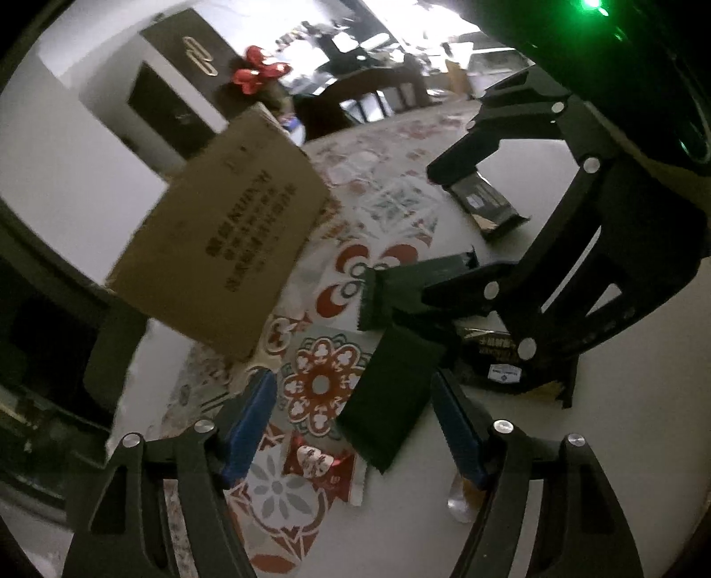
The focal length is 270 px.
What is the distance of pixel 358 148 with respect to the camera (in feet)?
1.21

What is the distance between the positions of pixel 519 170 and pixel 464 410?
0.23 m

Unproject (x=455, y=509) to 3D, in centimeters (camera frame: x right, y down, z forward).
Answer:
(5.6, 11.3, 10.9)

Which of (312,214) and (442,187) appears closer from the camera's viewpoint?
(442,187)

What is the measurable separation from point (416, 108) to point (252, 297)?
48.5cm

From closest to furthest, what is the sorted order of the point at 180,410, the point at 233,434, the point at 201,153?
the point at 233,434, the point at 201,153, the point at 180,410

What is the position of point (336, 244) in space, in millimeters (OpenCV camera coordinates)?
(-16, -58, 272)

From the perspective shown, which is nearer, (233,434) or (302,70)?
(233,434)

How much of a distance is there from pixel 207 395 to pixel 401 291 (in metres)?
0.24

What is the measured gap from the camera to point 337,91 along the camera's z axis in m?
0.52

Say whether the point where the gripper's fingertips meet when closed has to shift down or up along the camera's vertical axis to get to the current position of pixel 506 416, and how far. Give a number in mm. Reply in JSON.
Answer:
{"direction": "down", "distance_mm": 28}

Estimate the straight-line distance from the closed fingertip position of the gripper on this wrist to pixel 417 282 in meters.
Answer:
0.09

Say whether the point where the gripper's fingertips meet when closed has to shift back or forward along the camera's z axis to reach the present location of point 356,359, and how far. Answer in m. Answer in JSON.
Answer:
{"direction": "forward", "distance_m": 0.062}

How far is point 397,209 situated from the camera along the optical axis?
25.3 centimetres

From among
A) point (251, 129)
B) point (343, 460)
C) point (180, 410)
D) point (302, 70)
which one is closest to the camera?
point (343, 460)

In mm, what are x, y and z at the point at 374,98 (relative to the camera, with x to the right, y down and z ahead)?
(54, -488, 519)

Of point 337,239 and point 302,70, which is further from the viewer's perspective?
point 302,70

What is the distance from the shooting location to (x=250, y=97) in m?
1.96

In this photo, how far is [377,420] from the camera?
0.15 meters

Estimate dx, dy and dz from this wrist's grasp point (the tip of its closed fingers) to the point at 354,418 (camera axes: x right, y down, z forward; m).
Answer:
(0.002, 0.038, 0.030)

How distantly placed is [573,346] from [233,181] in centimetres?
26.1

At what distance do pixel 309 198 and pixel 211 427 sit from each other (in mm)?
272

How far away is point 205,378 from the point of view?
0.914 feet

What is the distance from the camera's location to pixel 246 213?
0.754 feet

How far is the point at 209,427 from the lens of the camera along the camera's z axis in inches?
2.85

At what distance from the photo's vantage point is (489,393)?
13.4cm

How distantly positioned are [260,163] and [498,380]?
0.873 ft
